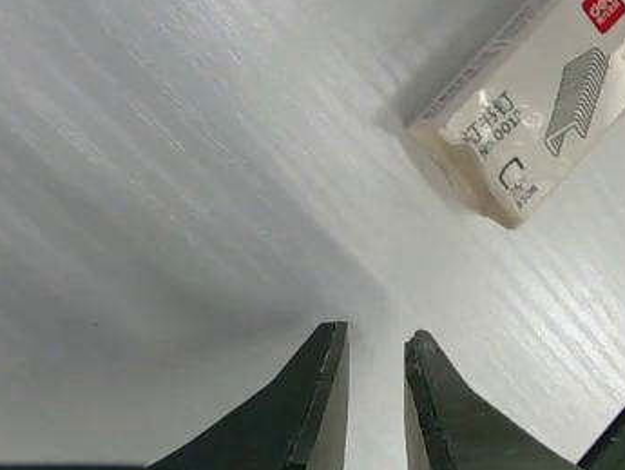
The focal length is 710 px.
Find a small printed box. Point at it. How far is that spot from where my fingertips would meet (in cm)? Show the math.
Where the fingertips would meet: at (372, 348), depth ≈ 14.9 cm
Small printed box: at (529, 106), depth ≈ 14.8 cm
Ahead = object depth - fingertip depth = 14.8 - 14.9 = -0.1 cm
Right of the fingertips ≈ 3.3 cm
Down from the fingertips ≈ -5.1 cm
Straight-line distance = √(ahead² + right² + down²) = √((-0.1)² + 3.3² + (-5.1)²) = 6.1 cm
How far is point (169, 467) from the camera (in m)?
0.077
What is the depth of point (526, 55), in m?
0.147
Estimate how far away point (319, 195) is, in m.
0.150
